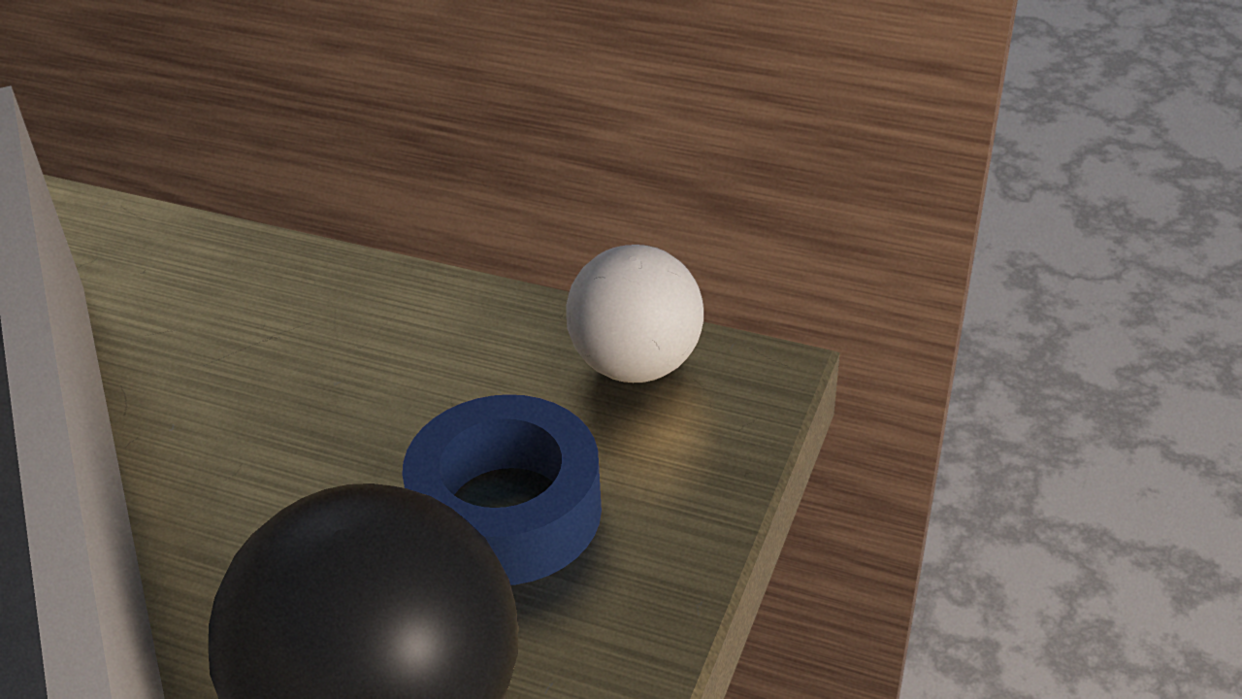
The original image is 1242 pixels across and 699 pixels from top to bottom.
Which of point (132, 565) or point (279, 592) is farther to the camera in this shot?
point (132, 565)

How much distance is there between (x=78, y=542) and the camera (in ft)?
0.922

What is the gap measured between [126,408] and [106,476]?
6.5 cm

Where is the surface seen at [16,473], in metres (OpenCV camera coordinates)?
(-0.168, 0.034, 0.396)

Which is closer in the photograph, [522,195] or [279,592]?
[279,592]

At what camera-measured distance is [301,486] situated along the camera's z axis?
0.394 m

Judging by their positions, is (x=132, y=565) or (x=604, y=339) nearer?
(x=132, y=565)

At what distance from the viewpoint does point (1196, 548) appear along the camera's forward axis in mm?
1191

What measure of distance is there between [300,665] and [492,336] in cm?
17.3

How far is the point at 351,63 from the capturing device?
2.566 feet

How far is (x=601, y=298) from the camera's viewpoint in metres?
0.396

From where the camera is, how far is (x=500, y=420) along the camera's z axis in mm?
384

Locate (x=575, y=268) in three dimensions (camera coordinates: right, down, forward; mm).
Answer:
(-26, -46, 819)

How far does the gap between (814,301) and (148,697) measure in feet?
1.686

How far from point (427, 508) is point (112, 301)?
0.200 metres

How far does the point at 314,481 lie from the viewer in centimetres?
39.5

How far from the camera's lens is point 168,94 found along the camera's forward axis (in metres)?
0.850
